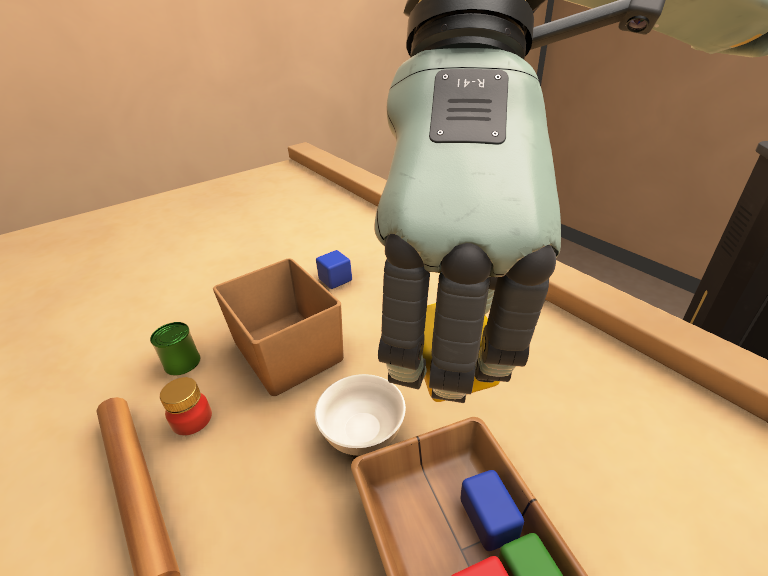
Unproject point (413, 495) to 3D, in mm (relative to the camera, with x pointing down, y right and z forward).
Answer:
(227, 32, 471)

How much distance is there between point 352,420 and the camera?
1.823 ft

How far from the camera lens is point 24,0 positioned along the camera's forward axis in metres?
1.22

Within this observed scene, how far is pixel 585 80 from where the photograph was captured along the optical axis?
2.45 m

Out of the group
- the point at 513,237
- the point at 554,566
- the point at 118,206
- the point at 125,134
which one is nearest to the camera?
the point at 513,237

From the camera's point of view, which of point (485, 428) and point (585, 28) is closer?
point (585, 28)

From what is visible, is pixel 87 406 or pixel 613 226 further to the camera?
pixel 613 226

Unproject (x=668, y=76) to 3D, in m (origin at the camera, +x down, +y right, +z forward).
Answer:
(-1.040, 1.399, 2.121)

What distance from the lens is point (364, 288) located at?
804 mm

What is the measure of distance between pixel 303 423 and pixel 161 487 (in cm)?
17.4

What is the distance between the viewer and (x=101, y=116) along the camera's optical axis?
143.8 cm

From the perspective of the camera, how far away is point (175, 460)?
0.53m

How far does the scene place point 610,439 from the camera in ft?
1.72

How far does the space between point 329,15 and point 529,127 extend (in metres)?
1.87

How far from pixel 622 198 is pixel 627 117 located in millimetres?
450

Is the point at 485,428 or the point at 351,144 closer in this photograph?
the point at 485,428

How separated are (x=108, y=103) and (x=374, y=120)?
109.9cm

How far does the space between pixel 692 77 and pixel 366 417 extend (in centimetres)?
240.3

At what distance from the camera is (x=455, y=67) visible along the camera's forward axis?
205 mm

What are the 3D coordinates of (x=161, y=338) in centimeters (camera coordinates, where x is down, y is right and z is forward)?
(7.4, -32.4, 62.8)

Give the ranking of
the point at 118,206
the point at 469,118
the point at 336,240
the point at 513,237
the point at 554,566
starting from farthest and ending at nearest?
1. the point at 118,206
2. the point at 336,240
3. the point at 554,566
4. the point at 469,118
5. the point at 513,237

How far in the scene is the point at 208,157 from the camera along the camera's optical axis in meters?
1.70

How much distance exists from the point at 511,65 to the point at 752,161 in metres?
2.46
